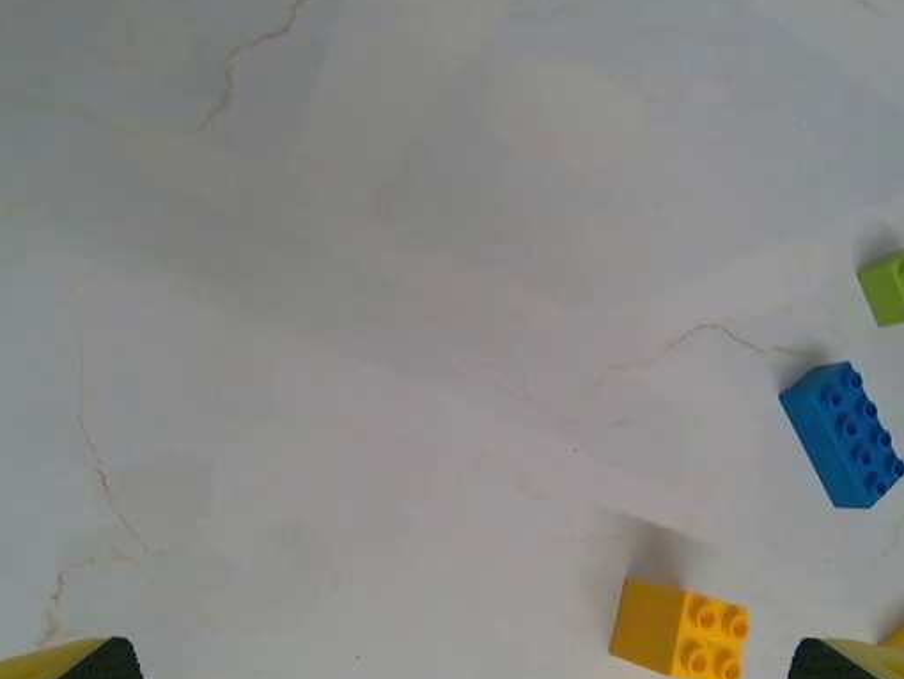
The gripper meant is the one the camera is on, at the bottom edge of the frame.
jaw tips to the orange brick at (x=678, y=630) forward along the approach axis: 125 mm
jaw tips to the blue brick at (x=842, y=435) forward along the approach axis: 214 mm
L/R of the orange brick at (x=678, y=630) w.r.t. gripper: right
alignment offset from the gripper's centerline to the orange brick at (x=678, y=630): 79 mm to the right, 108 mm down
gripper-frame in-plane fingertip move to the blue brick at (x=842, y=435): 176 mm to the right, 74 mm down
